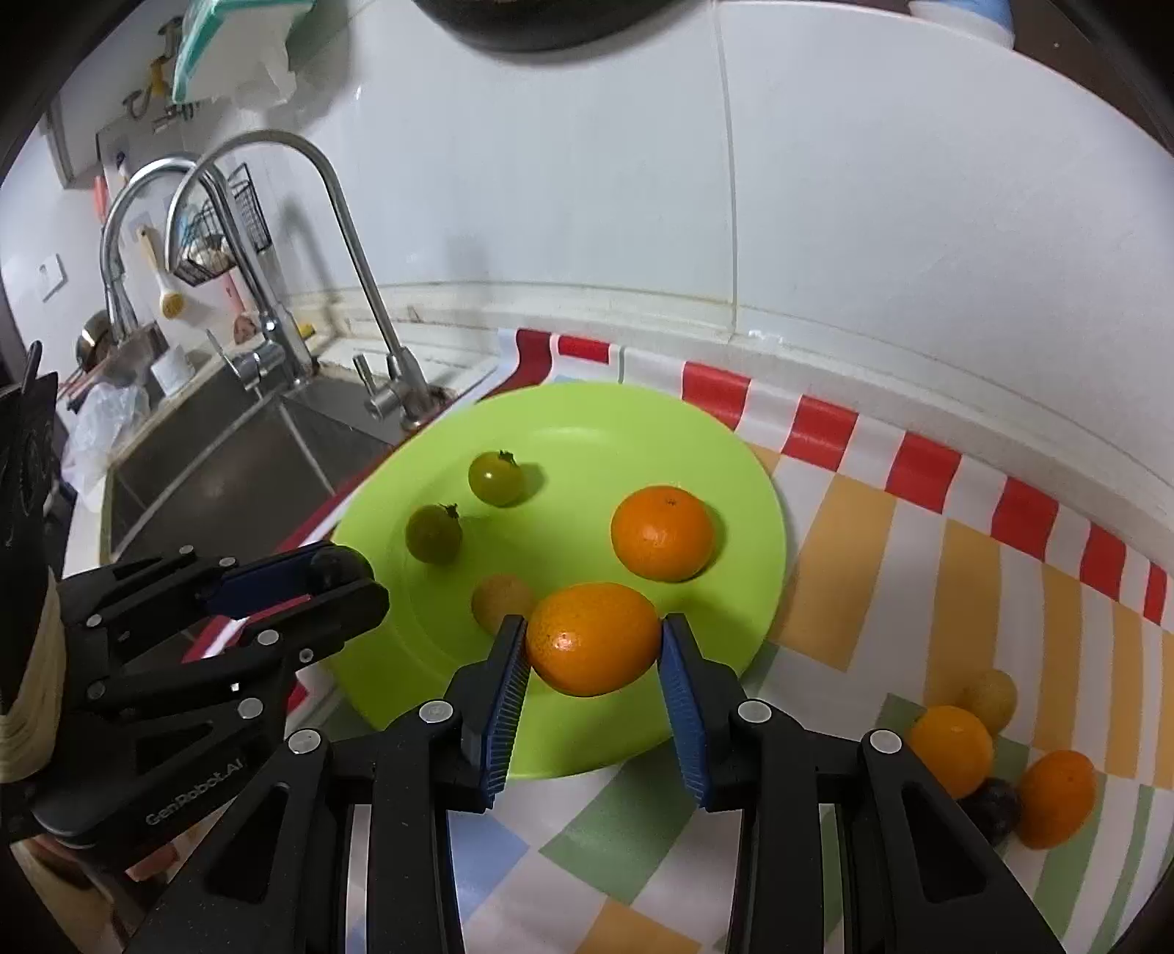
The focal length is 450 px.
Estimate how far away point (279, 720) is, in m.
0.080
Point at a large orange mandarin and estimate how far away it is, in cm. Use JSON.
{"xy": [593, 637], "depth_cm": 10.2}
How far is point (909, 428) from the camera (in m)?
0.201
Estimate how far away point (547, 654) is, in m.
0.104
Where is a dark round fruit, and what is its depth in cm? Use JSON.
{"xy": [434, 534], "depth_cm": 19.6}
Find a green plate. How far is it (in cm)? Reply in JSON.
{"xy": [588, 445], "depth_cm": 24.7}
